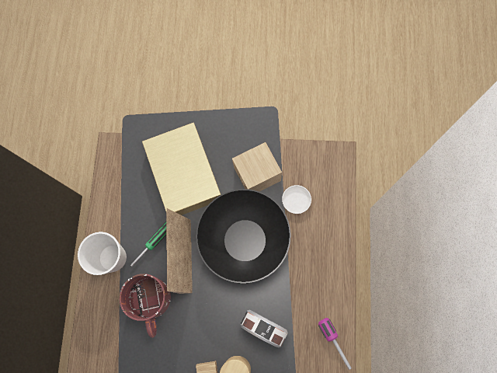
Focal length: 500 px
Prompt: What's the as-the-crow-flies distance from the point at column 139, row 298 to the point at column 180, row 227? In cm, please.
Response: approx. 17 centimeters

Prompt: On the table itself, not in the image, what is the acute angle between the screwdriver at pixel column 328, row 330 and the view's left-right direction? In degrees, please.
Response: approx. 62°

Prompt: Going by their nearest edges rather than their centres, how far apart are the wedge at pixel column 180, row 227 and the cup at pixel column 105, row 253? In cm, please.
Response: approx. 10 centimeters

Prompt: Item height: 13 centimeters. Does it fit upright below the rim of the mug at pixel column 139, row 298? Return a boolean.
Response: false

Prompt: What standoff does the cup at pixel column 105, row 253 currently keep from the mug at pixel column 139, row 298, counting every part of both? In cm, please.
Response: approx. 3 centimeters

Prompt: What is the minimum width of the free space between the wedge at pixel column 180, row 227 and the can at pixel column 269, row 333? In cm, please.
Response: approx. 12 centimeters

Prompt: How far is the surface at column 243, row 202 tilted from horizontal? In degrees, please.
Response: approx. 53°

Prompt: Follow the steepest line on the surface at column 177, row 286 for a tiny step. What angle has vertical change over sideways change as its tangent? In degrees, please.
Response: approx. 79°

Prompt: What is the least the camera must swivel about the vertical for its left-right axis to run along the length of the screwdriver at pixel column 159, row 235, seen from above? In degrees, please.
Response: approx. 48°

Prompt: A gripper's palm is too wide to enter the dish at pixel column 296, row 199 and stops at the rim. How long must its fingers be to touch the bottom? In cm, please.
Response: approx. 1 centimeter

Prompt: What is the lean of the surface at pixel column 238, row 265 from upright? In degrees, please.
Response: approx. 54°

